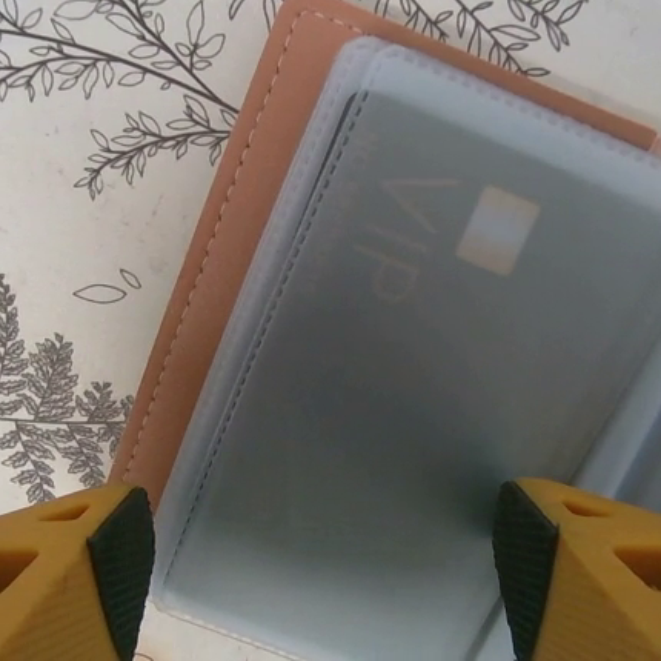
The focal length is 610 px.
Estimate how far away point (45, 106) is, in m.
0.101
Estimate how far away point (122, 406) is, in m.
0.108
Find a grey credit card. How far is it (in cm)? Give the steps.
Position in the image: (471, 303)
Edges: (257, 336), (576, 469)
Apparent size = √((576 − 257)² + (469 − 336)²) = 346 px
Physical size ≈ 5.4 cm
Distance from the camera = focal length × physical size / apparent size = 610 × 5.4 / 346 = 9.5 cm
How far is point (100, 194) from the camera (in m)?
0.102
